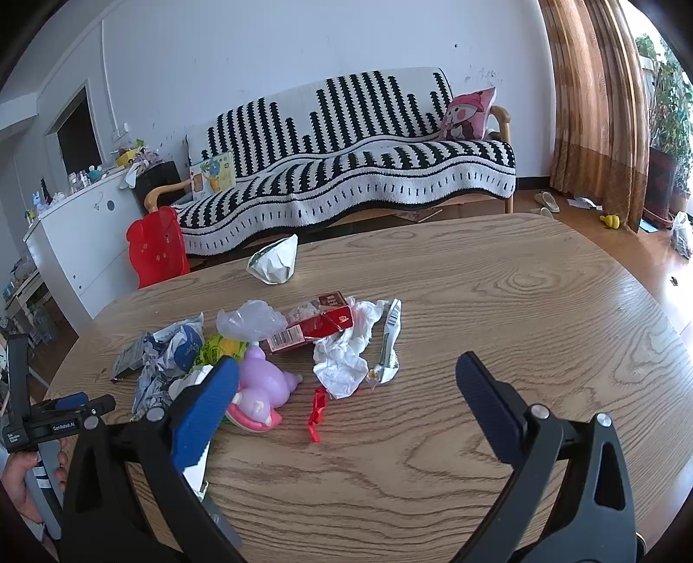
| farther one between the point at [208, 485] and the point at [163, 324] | The point at [163, 324]. |
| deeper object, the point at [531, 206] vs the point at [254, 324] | The point at [531, 206]. |
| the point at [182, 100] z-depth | 119 centimeters. |
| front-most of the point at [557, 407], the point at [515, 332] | The point at [557, 407]. |
